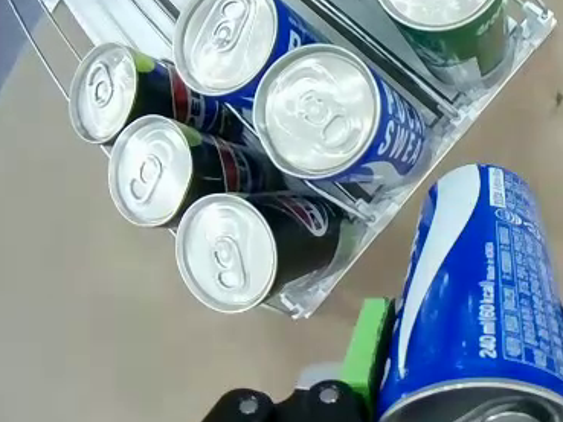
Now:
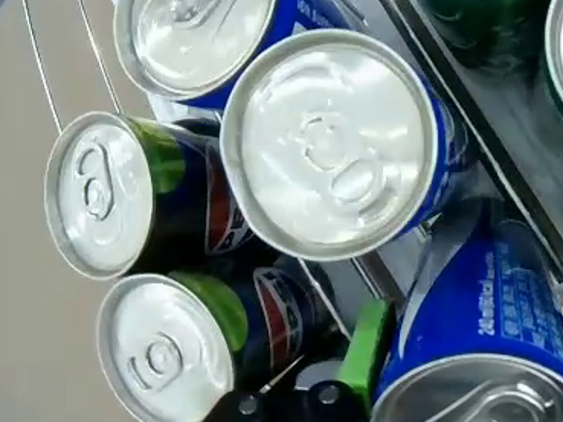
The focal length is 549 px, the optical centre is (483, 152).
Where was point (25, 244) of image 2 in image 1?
[55, 250]
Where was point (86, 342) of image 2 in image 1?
[114, 308]
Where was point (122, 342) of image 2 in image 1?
[126, 180]
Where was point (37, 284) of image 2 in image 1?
[70, 278]
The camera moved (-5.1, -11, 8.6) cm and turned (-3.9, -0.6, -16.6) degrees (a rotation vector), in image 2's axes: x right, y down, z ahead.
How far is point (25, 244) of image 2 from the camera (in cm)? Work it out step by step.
Same point in image 1: (55, 250)
Lens distortion: too large to triangulate
Depth ~ 27.4 cm
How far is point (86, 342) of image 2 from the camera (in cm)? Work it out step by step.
Same point in image 1: (114, 308)
Lens distortion: too large to triangulate
Depth ~ 26.9 cm
